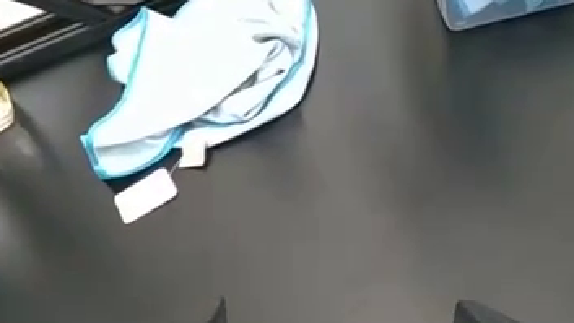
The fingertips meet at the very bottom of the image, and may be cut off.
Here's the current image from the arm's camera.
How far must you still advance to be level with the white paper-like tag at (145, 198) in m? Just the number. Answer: 0.325
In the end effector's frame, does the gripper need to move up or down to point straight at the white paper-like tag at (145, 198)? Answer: down
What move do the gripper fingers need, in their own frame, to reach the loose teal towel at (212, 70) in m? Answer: 0.083 to the left, 0.023 up, 0.382 forward
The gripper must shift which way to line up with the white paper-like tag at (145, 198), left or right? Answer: left
